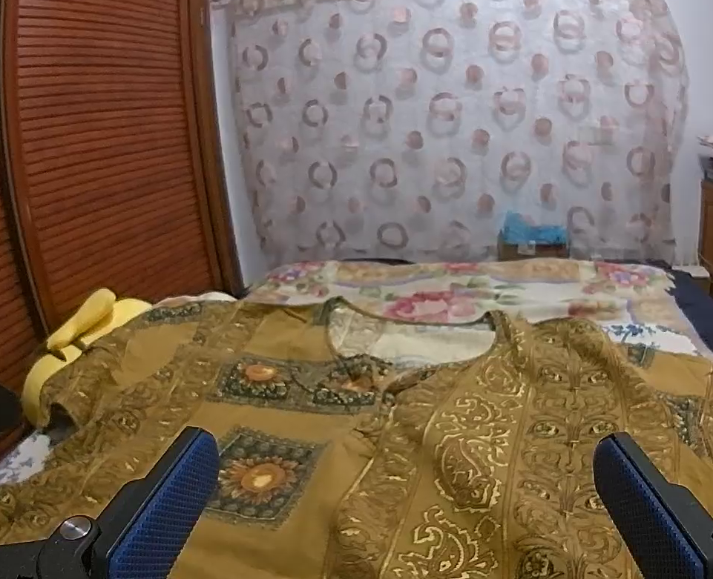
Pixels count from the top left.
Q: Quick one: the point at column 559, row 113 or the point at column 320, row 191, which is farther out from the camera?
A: the point at column 320, row 191
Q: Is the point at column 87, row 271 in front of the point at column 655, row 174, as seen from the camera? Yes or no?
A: yes
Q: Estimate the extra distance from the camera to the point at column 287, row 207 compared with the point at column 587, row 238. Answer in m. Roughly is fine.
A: 0.4 m
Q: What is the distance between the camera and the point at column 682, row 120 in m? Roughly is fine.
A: 1.6 m
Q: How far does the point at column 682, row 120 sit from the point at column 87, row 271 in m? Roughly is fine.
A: 2.4 m
